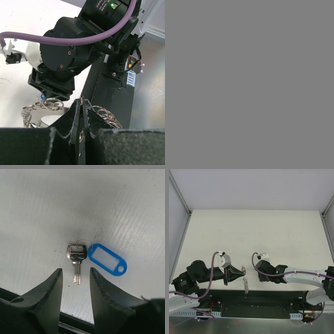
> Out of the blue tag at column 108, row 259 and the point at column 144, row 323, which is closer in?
the point at column 144, row 323
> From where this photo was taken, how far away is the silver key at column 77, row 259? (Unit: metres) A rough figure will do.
about 0.18 m
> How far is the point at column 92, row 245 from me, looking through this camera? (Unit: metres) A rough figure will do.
about 0.18 m
